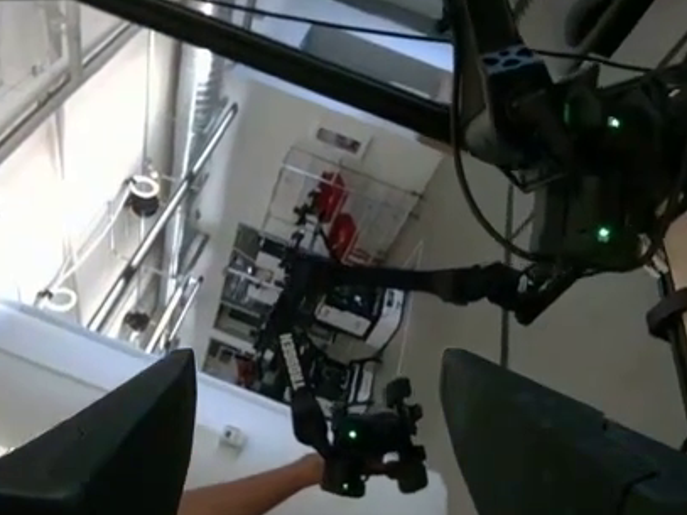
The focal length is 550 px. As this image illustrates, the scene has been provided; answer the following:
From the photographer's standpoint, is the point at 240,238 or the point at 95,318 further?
the point at 240,238

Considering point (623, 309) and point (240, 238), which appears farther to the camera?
point (240, 238)

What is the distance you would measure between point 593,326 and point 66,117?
3.244 meters

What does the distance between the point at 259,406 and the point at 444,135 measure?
2.454 meters

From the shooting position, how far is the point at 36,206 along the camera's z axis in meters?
3.444

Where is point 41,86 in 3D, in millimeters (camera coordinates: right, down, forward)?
(-1667, -945, 2851)

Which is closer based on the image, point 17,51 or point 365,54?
point 17,51

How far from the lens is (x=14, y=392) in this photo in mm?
2474

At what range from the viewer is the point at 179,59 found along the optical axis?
4648mm

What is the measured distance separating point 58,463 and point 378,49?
5.332 m

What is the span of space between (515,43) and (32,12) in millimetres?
3234

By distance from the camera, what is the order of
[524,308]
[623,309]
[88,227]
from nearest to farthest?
[524,308], [623,309], [88,227]

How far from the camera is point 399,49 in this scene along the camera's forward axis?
5.043 meters

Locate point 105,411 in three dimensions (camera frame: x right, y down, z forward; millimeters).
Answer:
(-33, 21, 71)

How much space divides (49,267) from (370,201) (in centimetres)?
304.6

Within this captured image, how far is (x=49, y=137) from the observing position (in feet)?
10.888

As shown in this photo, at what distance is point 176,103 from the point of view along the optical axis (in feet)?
15.939

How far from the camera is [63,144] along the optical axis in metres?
3.449

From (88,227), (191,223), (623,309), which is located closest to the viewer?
(623,309)

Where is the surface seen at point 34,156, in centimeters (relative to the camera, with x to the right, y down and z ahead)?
(-194.2, -64.1, 323.3)

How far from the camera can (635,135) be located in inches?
17.17

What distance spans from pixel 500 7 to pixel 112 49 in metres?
3.382

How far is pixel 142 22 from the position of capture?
682mm
